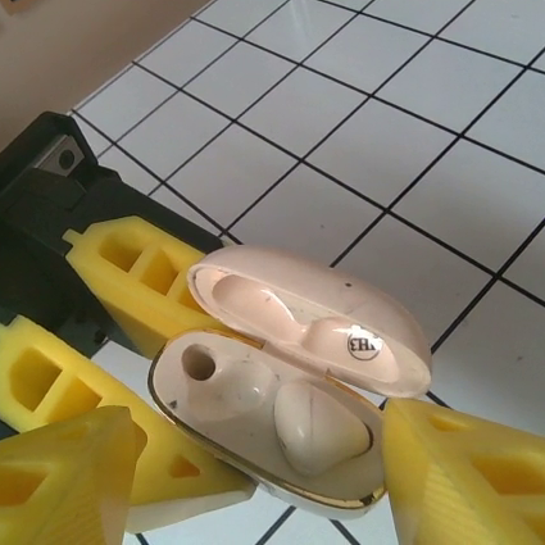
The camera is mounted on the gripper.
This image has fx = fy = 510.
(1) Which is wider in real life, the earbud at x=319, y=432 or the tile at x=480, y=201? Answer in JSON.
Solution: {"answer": "tile"}
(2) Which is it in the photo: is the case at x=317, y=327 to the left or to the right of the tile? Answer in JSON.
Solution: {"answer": "left"}
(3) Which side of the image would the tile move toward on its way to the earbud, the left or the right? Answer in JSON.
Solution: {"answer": "left"}
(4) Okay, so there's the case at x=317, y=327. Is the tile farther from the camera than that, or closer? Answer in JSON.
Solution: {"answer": "farther"}
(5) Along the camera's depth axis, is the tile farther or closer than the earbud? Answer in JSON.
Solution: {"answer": "farther"}
